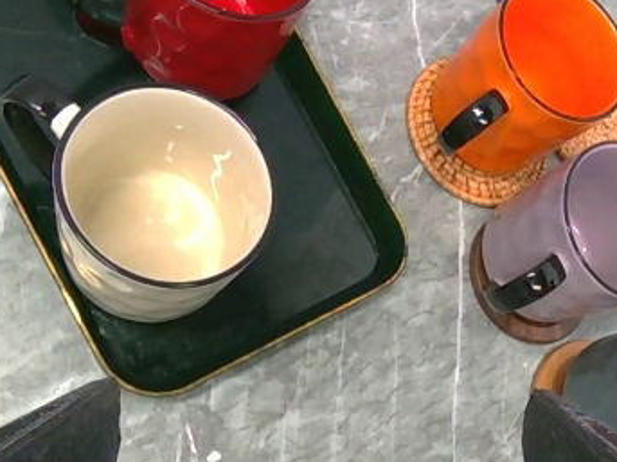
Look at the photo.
> Looking at the orange cup, how wide is it in millimeters? Leave out the unit.
78
> How far does the orange cup lie from the point of view of this shot in millimeters? Leave out the unit.
444
> Check the length of the orange cup. (in millimeters) Leave out the unit.
116
